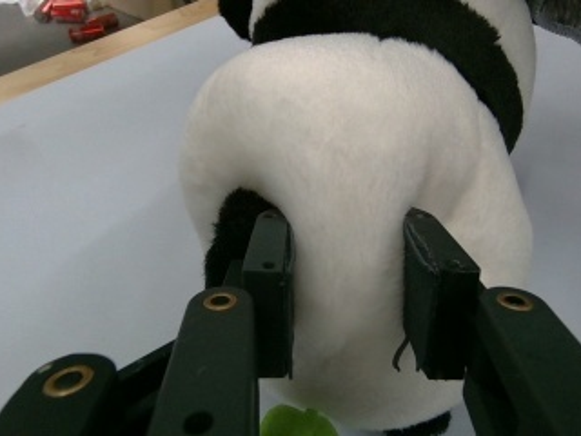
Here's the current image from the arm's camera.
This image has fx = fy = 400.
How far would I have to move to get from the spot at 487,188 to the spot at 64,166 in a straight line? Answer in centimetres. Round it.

Around 24 centimetres.

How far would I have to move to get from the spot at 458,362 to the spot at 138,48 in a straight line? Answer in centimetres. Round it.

Around 37 centimetres.

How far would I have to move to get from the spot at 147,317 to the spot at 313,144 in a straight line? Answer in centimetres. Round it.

Around 12 centimetres.

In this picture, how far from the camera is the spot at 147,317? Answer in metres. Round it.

Looks like 0.18 metres.

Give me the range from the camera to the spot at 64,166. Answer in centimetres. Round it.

It's roughly 25 centimetres from the lens.

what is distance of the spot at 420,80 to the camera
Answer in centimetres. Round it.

I'd estimate 11 centimetres.

